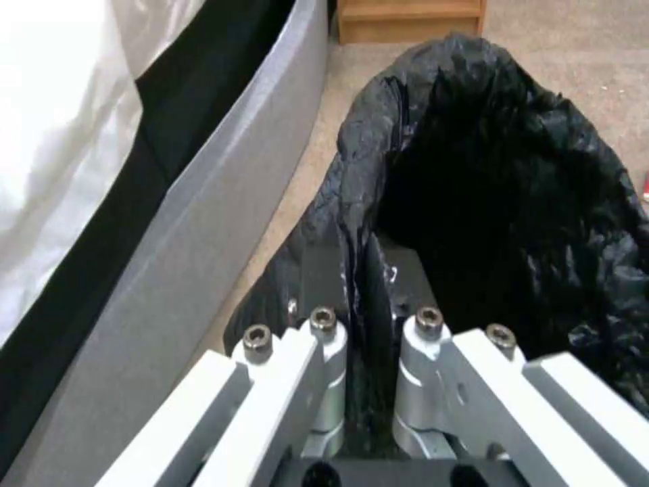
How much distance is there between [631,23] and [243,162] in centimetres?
103.7

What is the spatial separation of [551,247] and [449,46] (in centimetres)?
11.5

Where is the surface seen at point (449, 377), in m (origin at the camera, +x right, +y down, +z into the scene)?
(0.031, 0.025, 0.081)

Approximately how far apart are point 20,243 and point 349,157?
0.26 meters

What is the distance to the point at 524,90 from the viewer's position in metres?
0.18

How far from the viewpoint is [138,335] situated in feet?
1.43

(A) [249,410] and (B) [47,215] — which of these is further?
(B) [47,215]

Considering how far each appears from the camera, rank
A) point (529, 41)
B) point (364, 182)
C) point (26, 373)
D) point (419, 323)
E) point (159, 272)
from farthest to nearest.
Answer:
point (529, 41) > point (159, 272) > point (26, 373) > point (364, 182) > point (419, 323)

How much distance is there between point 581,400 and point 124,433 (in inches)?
20.84

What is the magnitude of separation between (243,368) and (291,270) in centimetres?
5.4

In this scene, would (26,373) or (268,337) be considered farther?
(26,373)

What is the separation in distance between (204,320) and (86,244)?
8.93 inches

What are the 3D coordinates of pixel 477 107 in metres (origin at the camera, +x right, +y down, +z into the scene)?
(0.082, -0.054, 0.174)

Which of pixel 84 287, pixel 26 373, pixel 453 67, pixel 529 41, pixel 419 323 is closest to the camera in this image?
pixel 419 323

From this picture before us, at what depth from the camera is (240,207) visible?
574mm

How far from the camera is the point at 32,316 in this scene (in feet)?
1.00

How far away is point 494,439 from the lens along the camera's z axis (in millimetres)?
68

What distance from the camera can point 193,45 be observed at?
0.46 m

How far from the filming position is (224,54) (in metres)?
0.53

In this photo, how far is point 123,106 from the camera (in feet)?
1.00

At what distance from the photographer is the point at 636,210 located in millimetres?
176

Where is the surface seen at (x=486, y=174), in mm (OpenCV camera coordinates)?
(98, -31, 198)

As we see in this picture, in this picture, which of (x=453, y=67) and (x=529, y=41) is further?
(x=529, y=41)
